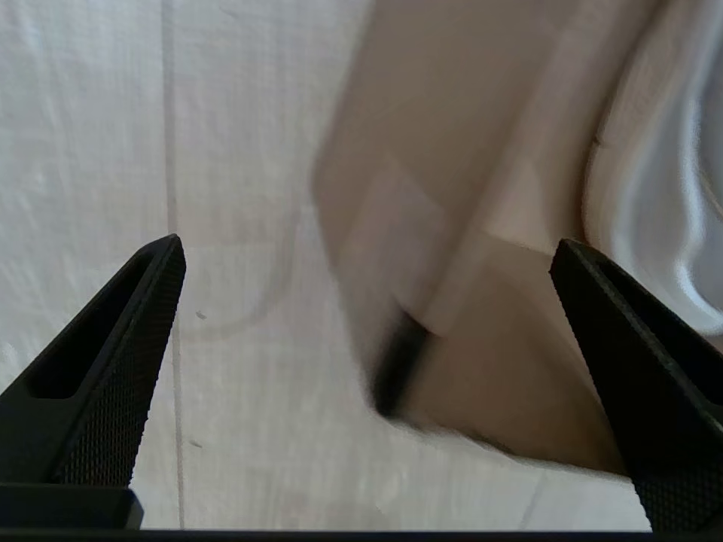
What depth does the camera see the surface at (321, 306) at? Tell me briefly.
Approximately 19.6 centimetres.
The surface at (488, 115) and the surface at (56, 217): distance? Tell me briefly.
I'd say 15.2 centimetres.
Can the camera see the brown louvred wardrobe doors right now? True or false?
False.
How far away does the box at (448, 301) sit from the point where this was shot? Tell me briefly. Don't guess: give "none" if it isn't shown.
Approximately 20.9 centimetres.
